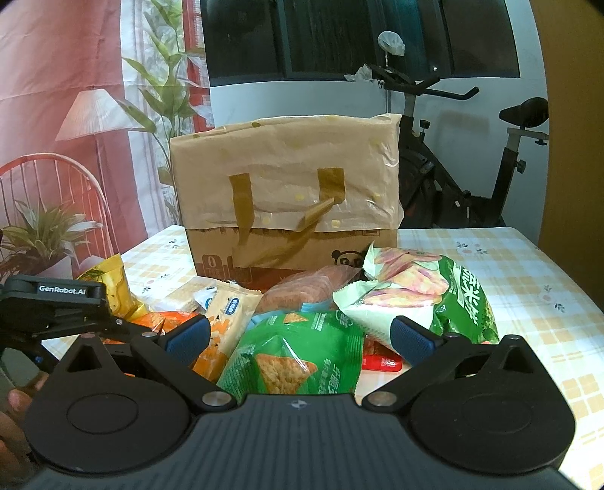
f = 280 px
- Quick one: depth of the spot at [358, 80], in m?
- I'd estimate 1.491 metres.
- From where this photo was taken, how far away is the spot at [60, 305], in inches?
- Maybe 5.8 inches.
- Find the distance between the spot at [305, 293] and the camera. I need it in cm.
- I'd say 25.7 centimetres.
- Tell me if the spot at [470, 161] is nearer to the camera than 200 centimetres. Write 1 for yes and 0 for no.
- 1
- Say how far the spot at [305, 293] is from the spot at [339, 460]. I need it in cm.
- It comes to 21.9 centimetres.
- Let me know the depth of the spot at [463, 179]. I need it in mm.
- 1306 millimetres from the camera.
